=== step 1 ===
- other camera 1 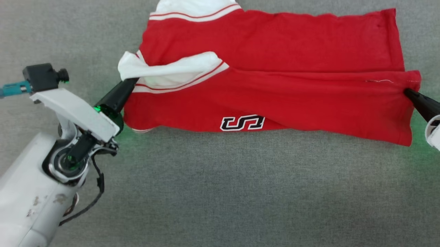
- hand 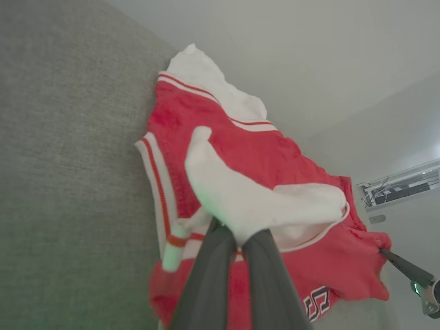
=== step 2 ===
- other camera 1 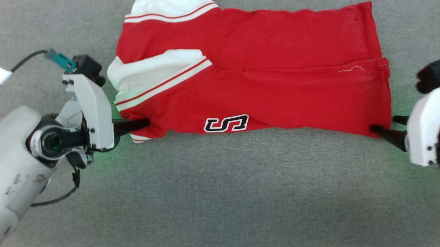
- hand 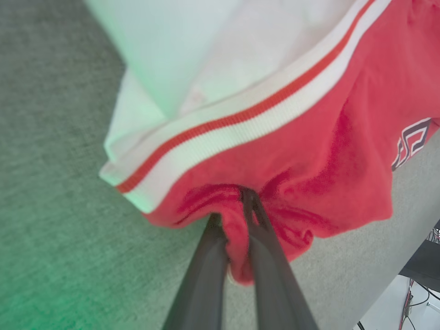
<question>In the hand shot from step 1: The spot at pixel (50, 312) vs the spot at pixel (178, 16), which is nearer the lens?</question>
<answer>I'd say the spot at pixel (50, 312).</answer>
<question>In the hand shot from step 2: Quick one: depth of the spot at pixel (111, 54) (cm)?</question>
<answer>Estimated at 7.1 cm.</answer>
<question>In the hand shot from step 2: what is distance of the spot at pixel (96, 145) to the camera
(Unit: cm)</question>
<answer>7.2 cm or so.</answer>
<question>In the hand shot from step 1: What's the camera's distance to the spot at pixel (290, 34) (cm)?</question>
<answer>Its depth is about 38.1 cm.</answer>
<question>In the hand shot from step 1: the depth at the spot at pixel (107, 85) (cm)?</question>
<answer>Maybe 16.5 cm.</answer>
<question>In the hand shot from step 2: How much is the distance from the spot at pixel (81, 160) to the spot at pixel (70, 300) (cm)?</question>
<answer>Approximately 4.6 cm.</answer>
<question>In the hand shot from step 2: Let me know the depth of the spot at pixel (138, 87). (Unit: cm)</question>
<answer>About 7.2 cm.</answer>
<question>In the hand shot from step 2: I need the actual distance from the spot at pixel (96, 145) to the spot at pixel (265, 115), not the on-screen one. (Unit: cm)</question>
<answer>Straight line: 5.6 cm.</answer>
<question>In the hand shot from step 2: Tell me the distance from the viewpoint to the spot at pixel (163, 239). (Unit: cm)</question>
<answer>It's 8.6 cm away.</answer>
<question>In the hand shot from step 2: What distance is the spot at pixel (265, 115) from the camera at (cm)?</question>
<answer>I'd say 8.0 cm.</answer>
